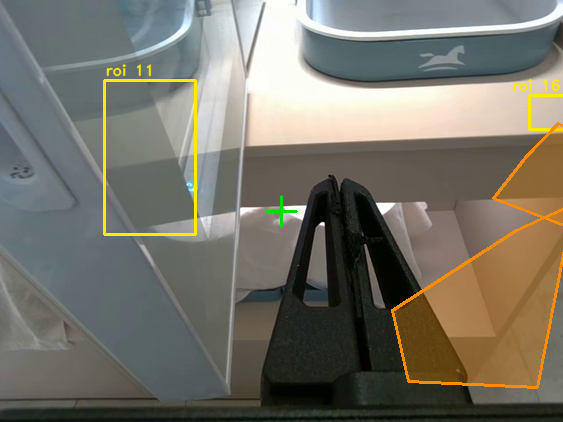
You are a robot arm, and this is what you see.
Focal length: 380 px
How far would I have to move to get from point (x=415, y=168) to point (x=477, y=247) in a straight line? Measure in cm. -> Roughly 49.6 cm in a straight line.
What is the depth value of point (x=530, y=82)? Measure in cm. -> Somewhere near 44.5 cm.
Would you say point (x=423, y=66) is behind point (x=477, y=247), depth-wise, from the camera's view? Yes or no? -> No
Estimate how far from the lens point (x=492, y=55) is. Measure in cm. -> It's 44.4 cm away.
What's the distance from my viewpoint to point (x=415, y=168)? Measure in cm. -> It's about 42.4 cm away.
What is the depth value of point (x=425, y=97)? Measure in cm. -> That's 44.4 cm.
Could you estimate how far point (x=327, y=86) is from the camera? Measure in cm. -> Estimated at 48.3 cm.
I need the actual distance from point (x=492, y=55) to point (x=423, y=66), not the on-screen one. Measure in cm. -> About 8.3 cm apart.
